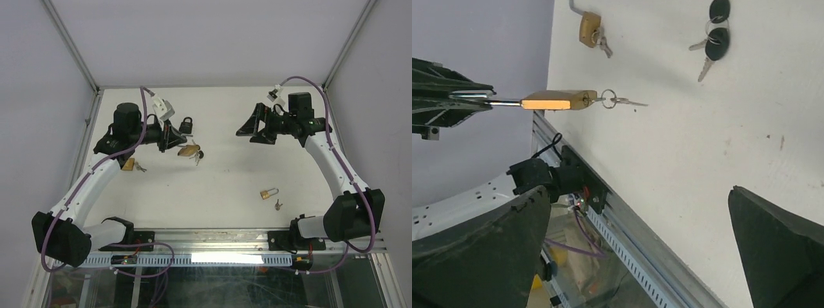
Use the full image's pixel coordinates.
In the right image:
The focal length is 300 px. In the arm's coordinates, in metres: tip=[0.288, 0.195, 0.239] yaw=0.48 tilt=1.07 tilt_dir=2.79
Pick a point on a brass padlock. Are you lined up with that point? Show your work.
Brass padlock: pixel (554, 99)
Where the gripper would land if lowered vertically: (821, 149)
Offset right in the picture ≈ -0.150 m
Offset up in the picture ≈ 0.045 m
Picture right, in the arm's axes = (cos(yaw), sin(yaw)) = (cos(0.48), sin(0.48)) = (0.887, 0.462)
Picture up, in the arm's axes = (-sin(yaw), cos(yaw)) = (-0.462, 0.887)
Move = offset right × picture right + offset up × picture up = -0.150 × (0.887, 0.462) + 0.045 × (-0.462, 0.887) = (-0.154, -0.029) m
New position = tip + move = (0.288, 0.195) + (-0.154, -0.029) = (0.134, 0.166) m
Distance to move = √((-0.154)² + (-0.029)²) = 0.157 m
Lined up (within 0.02 m)? 0.157 ≥ 0.02, so no
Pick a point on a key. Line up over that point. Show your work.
Key: pixel (624, 102)
Where the gripper would land if lowered vertically: (821, 149)
Offset right in the picture ≈ -0.319 m
Offset up in the picture ≈ 0.043 m
Picture right, in the arm's axes = (cos(yaw), sin(yaw)) = (cos(0.48), sin(0.48)) = (0.887, 0.462)
Picture up, in the arm's axes = (-sin(yaw), cos(yaw)) = (-0.462, 0.887)
Move = offset right × picture right + offset up × picture up = -0.319 × (0.887, 0.462) + 0.043 × (-0.462, 0.887) = (-0.303, -0.109) m
New position = tip + move = (0.288, 0.195) + (-0.303, -0.109) = (-0.015, 0.086) m
Distance to move = √((-0.303)² + (-0.109)²) = 0.322 m
Lined up to begin with (within 0.02 m)? 0.322 ≥ 0.02, so no
